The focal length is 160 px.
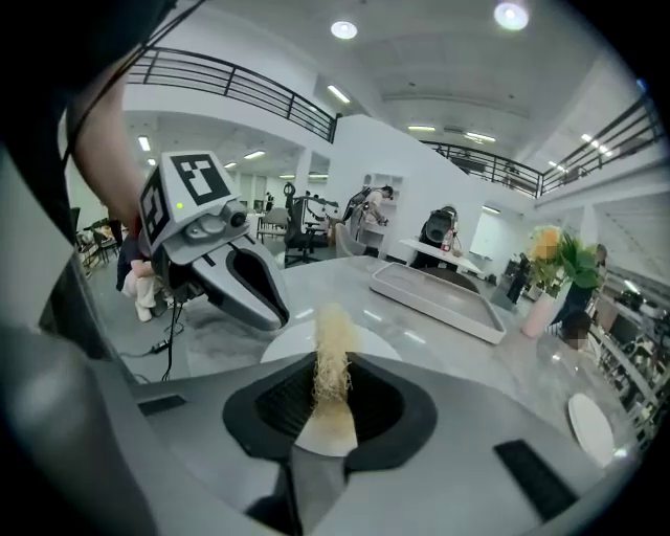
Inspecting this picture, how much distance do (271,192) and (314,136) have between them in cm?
226.2

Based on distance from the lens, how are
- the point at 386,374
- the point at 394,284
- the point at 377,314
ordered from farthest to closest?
the point at 394,284
the point at 377,314
the point at 386,374

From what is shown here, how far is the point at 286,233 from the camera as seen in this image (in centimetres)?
205.0

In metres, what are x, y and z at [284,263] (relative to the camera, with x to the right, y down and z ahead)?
(-0.778, -0.138, 2.379)

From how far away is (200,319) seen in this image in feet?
0.57

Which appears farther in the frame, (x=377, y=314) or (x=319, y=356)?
(x=377, y=314)

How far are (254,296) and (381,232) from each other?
3.45 meters

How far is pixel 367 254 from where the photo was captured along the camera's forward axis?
1.45 metres

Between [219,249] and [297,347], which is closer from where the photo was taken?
[219,249]

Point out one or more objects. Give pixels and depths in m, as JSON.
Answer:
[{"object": "scrubber", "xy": [336, 342], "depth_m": 0.109}, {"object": "plate", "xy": [285, 344], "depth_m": 0.169}]

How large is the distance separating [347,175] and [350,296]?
403.5 cm

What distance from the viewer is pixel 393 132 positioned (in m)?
2.75

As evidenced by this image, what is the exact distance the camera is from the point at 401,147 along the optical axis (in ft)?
9.06

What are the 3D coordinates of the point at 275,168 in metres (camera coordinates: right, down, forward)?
(-1.765, -3.140, 4.101)

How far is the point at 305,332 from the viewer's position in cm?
19.2

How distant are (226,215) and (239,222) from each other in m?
0.02

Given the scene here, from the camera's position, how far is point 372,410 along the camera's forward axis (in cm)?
6.3

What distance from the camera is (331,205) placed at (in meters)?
3.58
